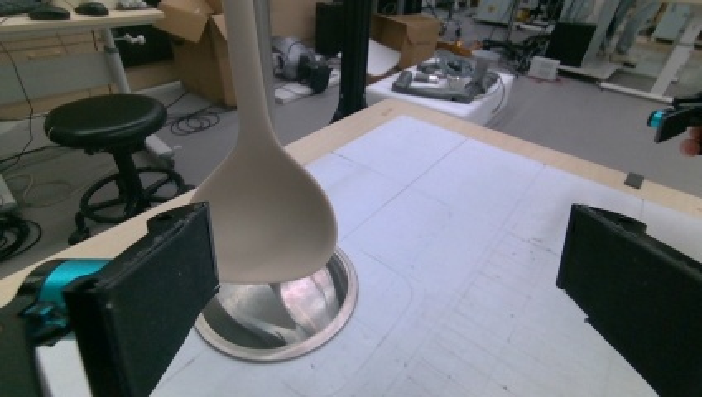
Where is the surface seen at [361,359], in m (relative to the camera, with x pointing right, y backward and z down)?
(0.008, -0.276, 0.124)

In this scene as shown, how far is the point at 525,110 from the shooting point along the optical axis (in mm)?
2491

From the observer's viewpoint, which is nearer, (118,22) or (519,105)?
(118,22)

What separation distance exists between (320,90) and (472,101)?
3.442 ft

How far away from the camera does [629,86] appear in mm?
3013

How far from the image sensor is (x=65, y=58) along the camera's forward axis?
1508 mm

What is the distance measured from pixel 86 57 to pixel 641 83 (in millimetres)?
4032

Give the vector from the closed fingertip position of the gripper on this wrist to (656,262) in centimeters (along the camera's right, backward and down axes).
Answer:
(4.6, 4.9, 0.4)

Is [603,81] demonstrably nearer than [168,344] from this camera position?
No

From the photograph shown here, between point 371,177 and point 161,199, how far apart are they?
42.24 inches

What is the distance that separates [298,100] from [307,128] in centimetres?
41.6

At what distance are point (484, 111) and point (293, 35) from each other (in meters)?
1.76

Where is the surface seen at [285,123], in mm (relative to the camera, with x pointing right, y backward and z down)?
(-383, -2094, -440)

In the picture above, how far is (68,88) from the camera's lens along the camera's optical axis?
156.9 cm

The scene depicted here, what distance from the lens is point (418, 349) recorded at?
28.5 cm

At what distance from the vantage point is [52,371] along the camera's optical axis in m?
0.25

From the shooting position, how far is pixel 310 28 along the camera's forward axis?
121.95 inches

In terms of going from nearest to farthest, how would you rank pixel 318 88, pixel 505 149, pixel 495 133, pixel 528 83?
1. pixel 505 149
2. pixel 495 133
3. pixel 318 88
4. pixel 528 83

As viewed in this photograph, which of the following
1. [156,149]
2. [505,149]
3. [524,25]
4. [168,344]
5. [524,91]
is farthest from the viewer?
[524,25]

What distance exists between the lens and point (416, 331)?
0.981 ft

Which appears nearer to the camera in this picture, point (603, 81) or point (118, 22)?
point (118, 22)

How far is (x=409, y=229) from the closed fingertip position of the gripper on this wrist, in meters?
0.30

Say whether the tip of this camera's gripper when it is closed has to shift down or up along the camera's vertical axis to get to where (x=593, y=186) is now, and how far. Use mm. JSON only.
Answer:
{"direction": "up", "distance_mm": 25}

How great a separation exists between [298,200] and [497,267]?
0.25 m

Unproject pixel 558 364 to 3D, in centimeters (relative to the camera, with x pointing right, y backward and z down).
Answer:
(16.4, -28.1, 13.1)

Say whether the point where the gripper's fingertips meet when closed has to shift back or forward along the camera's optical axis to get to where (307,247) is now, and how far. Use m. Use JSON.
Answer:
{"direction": "forward", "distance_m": 0.100}

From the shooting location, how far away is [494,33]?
412.8 centimetres
